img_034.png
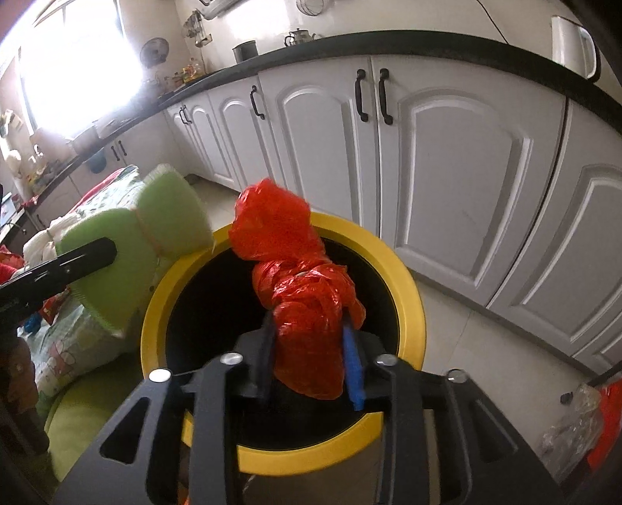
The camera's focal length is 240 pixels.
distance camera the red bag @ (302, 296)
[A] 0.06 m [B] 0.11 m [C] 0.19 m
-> [B] 0.11 m
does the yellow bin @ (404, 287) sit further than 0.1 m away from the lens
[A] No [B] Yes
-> [B] Yes
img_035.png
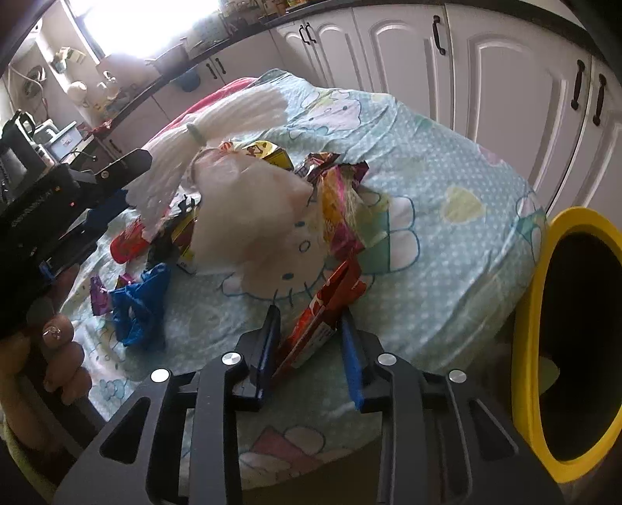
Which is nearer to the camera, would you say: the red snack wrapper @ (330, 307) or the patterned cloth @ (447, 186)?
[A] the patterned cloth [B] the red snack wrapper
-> [B] the red snack wrapper
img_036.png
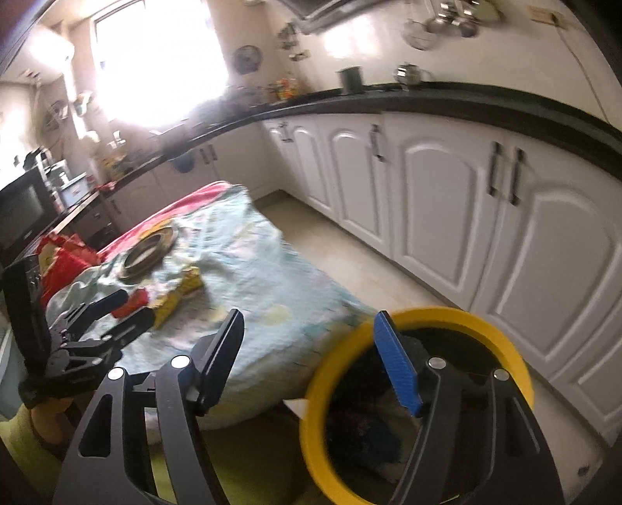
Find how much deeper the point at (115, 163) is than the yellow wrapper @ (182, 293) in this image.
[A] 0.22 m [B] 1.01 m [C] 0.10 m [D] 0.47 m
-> [B] 1.01 m
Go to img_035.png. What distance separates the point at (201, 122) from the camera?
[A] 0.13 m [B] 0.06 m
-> [A] 0.13 m
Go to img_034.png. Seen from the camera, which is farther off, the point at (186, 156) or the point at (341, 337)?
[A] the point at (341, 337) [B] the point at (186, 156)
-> [B] the point at (186, 156)
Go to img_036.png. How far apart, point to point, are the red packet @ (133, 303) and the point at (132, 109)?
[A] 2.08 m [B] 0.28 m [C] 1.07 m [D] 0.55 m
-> [A] 2.08 m
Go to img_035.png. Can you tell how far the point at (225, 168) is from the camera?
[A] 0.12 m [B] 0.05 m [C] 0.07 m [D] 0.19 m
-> [A] 0.12 m
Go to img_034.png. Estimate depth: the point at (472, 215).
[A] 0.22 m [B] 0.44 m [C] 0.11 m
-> [B] 0.44 m
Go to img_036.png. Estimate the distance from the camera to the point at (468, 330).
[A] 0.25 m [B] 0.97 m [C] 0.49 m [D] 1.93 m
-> [A] 0.25 m
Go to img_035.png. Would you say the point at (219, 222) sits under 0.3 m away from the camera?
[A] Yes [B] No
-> [A] Yes
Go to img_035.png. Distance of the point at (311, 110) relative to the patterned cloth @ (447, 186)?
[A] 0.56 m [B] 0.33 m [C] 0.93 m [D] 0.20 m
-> [D] 0.20 m
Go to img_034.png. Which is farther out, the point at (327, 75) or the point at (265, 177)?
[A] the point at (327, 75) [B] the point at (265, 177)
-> [B] the point at (265, 177)
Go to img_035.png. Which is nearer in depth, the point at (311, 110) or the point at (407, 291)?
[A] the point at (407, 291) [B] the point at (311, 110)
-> [A] the point at (407, 291)
